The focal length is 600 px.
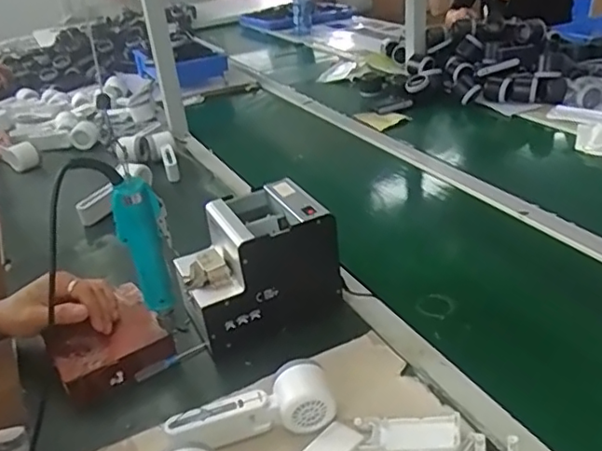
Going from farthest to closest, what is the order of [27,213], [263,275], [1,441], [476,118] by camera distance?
1. [476,118]
2. [27,213]
3. [1,441]
4. [263,275]

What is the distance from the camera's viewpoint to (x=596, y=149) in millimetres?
1138

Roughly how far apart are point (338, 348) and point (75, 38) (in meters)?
1.908

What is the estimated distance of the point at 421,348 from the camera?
698 millimetres

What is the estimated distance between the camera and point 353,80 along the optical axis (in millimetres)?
1730

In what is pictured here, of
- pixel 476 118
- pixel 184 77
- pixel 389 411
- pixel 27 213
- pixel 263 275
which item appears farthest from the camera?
pixel 184 77

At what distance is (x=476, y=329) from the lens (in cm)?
73.8

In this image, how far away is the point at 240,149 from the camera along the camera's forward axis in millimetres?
1819

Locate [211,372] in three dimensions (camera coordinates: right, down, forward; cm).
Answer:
(-11.2, 18.2, 74.0)

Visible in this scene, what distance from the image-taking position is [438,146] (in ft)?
4.710

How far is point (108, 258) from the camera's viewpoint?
0.982m

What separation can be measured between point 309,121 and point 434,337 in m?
1.184

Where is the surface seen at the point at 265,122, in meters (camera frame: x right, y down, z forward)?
(-0.109, -0.313, 1.815)

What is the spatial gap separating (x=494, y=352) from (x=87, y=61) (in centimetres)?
181.1

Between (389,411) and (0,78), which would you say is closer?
(389,411)

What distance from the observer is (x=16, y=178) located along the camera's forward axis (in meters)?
1.303

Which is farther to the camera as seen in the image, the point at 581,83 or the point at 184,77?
the point at 184,77

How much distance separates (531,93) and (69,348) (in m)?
1.150

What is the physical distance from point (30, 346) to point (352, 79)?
121.1 centimetres

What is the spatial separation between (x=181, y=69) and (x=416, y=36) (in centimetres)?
63.7

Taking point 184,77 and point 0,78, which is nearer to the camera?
point 184,77

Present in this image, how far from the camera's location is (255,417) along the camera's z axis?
59.8 cm

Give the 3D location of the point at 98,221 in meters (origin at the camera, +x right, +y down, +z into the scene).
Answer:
(-0.365, -0.008, 1.075)
